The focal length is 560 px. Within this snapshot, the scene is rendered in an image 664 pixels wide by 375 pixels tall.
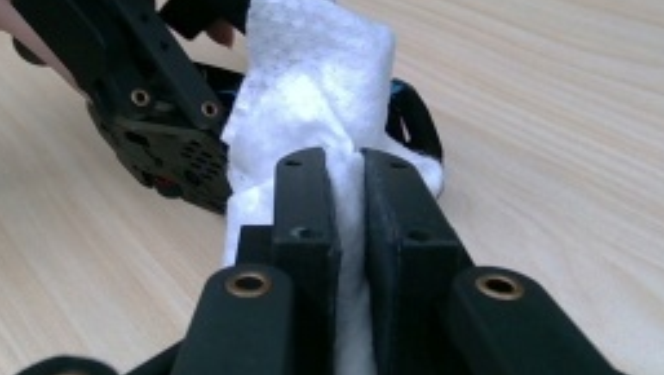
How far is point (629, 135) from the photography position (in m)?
0.246

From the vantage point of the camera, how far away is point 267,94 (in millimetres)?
125

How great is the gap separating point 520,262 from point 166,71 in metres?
0.142

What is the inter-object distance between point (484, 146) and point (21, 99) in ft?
0.883

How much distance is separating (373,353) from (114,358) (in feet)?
0.493

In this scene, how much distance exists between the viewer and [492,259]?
21.5 cm

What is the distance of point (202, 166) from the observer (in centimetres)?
20.2

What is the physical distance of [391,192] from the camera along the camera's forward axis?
0.088 metres

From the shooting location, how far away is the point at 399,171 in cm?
9.6

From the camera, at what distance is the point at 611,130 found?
0.817ft

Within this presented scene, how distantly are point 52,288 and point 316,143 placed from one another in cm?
17.2

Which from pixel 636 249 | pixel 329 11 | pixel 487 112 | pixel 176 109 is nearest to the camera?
pixel 329 11

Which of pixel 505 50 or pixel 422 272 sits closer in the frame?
pixel 422 272

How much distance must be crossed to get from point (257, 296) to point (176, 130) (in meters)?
0.120

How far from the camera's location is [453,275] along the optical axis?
0.075 m

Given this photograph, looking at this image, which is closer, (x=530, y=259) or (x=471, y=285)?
(x=471, y=285)

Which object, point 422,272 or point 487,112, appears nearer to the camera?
point 422,272

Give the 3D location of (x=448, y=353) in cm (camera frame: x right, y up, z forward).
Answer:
(1.4, -2.0, 7.2)

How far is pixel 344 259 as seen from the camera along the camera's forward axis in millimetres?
94

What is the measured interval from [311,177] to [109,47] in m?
0.094

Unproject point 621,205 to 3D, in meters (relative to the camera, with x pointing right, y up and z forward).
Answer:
(0.109, -0.006, 0.223)

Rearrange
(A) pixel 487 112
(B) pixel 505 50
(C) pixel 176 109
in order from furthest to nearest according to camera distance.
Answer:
(B) pixel 505 50, (A) pixel 487 112, (C) pixel 176 109

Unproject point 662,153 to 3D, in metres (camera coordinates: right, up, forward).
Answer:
(0.133, 0.014, 0.237)
